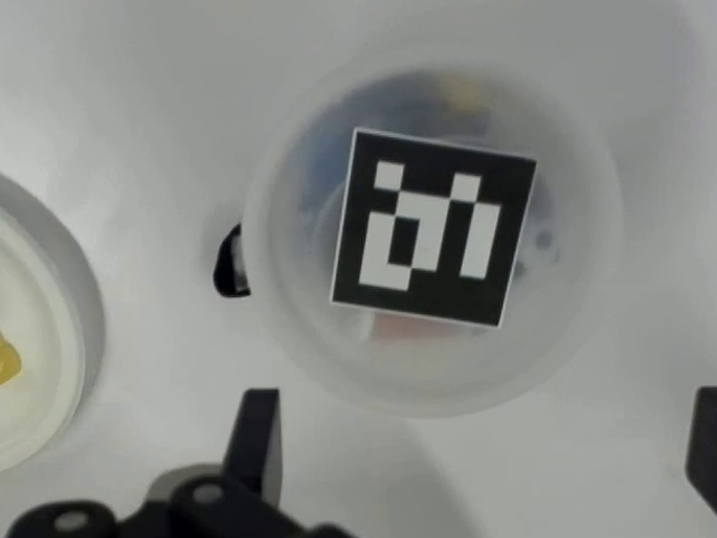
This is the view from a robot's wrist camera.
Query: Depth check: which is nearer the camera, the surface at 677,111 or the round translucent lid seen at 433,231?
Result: The round translucent lid seen at 433,231 is nearer.
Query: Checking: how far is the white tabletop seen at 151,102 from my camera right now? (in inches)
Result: Maybe 12.1 inches.
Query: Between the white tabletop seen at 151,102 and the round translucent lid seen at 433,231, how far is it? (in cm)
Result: I'd say 13.6 centimeters.
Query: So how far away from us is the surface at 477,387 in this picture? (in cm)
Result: Depth: 27.4 centimeters.
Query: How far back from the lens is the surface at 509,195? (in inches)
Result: Around 9.4 inches.
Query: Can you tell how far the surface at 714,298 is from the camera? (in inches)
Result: 13.3 inches from the camera.
